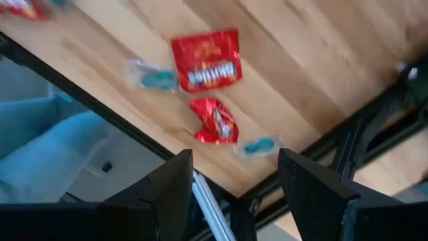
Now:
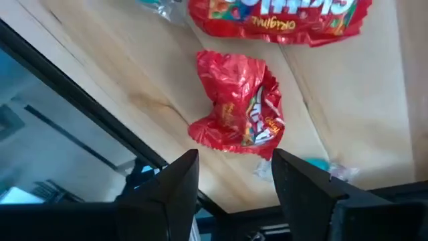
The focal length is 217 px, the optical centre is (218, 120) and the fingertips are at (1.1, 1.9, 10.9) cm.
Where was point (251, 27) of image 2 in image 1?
[204, 87]
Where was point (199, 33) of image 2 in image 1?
[188, 94]
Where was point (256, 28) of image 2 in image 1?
[205, 87]
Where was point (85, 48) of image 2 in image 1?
[145, 113]
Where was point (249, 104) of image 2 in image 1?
[213, 116]
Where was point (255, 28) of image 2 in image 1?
[205, 87]
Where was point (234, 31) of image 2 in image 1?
[199, 90]
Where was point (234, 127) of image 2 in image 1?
[212, 129]
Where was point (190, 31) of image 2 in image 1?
[184, 95]
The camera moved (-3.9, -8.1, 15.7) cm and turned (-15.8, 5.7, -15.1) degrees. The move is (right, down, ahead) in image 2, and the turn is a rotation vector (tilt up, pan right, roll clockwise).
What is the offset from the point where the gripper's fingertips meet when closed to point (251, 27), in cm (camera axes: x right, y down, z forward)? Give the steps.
In image 1: (204, 87)
Lens distortion: small
With the camera's turn undone = (204, 87) rotated by (15.8, -5.7, 15.1) degrees = (198, 15)
Shift in x = 198 − 251 = -53 px
Pixels from centre = 198 − 218 = -20 px
Depth = (focal length × move right − pixels from centre × move ahead) / shift = (217 × (-3.9) − (-20) × 15.7) / (-53) = (-846.3 − (-314)) / (-53) = -532.3 / (-53) = 10.0 cm
Right of the camera = (x − centre x) × depth / focal length = (251 − 218) × 10.0 / 217 = 1.5 cm
Down from the camera = (y − centre y) × depth / focal length = (27 − 120) × 10.0 / 217 = -4.3 cm
Offset = (right, down, depth) − fingertips = (1.5, -4.3, 10.0) − (1.1, 1.9, 10.9) = (0.4, -6.2, -0.9) cm
Between the fingers? no
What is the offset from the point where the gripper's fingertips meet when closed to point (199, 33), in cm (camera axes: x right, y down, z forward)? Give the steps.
In image 1: (188, 94)
Lens distortion: small
With the camera's turn undone = (188, 94) rotated by (15.8, -5.7, 15.1) degrees = (179, 18)
Shift in x = 179 − 199 = -20 px
Pixels from centre = 179 − 218 = -39 px
Depth = (focal length × move right − pixels from centre × move ahead) / shift = (217 × (-3.9) − (-39) × 15.7) / (-20) = (-846.3 − (-612.3)) / (-20) = -234 / (-20) = 11.7 cm
Right of the camera = (x − centre x) × depth / focal length = (199 − 218) × 11.7 / 217 = -1.0 cm
Down from the camera = (y − centre y) × depth / focal length = (33 − 120) × 11.7 / 217 = -4.7 cm
Offset = (right, down, depth) − fingertips = (-1.0, -4.7, 11.7) − (1.1, 1.9, 10.9) = (-2.1, -6.6, 0.8) cm
Between the fingers? no
